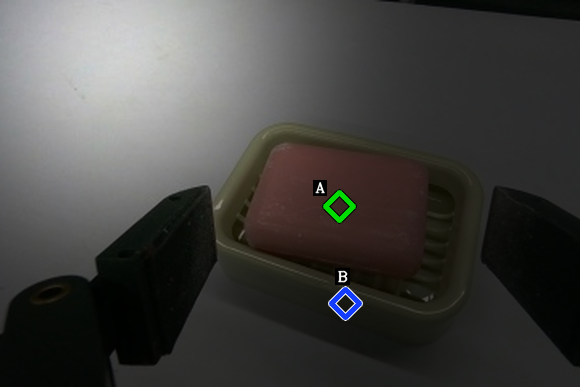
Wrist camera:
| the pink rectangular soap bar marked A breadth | 5.3 centimeters. |
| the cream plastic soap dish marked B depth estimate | 14.8 centimeters. |
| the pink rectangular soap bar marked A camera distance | 14.9 centimeters. |
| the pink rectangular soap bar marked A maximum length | 7.4 centimeters. |
